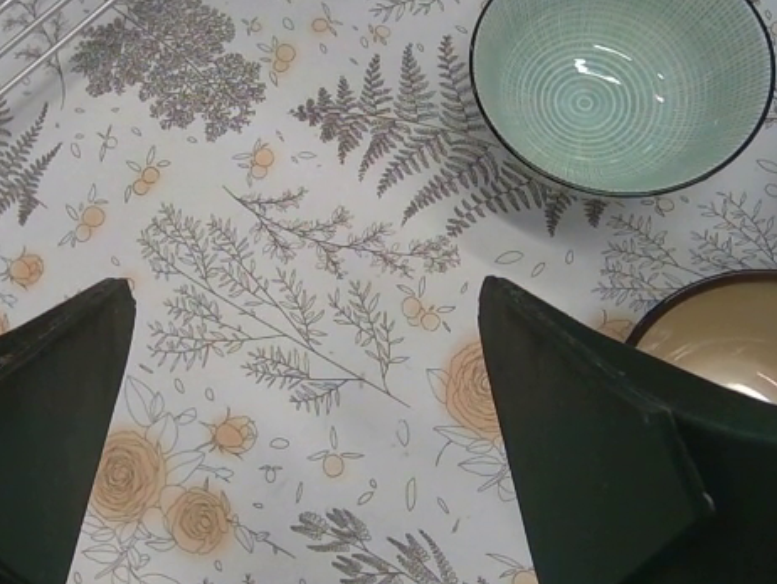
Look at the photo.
Input: Would it be wrong to say the part of the tan dark-rimmed bowl at (747, 344) is in the right half of the picture?
1. no 2. yes
Output: 1. no
Input: If the robot shifts sideways to the camera's right, does it go toward or away from the tan dark-rimmed bowl at (747, 344)?
1. toward 2. away from
Output: 1. toward
